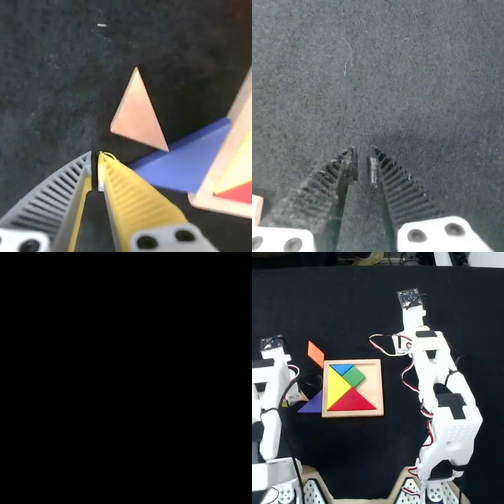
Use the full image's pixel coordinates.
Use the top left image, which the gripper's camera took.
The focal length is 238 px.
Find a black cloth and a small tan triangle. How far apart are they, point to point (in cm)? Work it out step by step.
Black cloth: pixel (24, 79), depth ≈ 12.1 cm
Small tan triangle: pixel (138, 113), depth ≈ 12.7 cm
Offset across the image ≈ 6.1 cm
Depth offset = 12.7 − 12.1 = 0.6 cm
Total distance = √(offset across the image² + depth offset²) = √(6.1² + 0.6²) = 6.1 cm
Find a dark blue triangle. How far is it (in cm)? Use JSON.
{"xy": [181, 163], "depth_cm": 13.2}
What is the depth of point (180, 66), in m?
0.118
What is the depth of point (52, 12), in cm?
10.9
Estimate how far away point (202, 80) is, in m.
0.121
